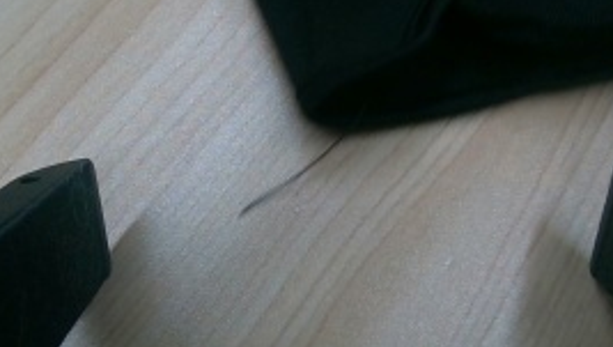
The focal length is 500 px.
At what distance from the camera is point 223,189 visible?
102mm

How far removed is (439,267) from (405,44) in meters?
0.04

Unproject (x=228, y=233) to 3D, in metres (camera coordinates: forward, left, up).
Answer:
(0.099, 0.015, -0.012)

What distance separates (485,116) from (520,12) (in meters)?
0.02

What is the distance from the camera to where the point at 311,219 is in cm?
10.0

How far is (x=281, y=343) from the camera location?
0.09 m

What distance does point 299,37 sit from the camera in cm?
11.2

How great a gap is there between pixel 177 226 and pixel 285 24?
5.1cm

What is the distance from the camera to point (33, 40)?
118 millimetres

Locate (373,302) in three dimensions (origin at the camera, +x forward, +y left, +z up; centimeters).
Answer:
(9.3, -1.3, -2.4)

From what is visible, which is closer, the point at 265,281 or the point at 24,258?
the point at 24,258

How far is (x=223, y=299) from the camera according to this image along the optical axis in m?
0.09

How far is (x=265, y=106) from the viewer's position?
11.0 cm

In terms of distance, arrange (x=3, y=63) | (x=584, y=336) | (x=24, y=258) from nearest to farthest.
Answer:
(x=24, y=258) → (x=584, y=336) → (x=3, y=63)

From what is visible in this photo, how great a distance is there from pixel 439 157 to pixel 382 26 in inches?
1.19

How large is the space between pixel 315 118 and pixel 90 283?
0.05 m

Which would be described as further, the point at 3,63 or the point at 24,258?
the point at 3,63

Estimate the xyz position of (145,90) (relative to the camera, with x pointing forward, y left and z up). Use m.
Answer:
(0.112, 0.036, 0.018)

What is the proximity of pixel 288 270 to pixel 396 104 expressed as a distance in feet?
0.14

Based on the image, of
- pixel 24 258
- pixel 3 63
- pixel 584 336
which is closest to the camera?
pixel 24 258

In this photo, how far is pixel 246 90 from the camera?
4.41 inches

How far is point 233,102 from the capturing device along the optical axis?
0.11 m
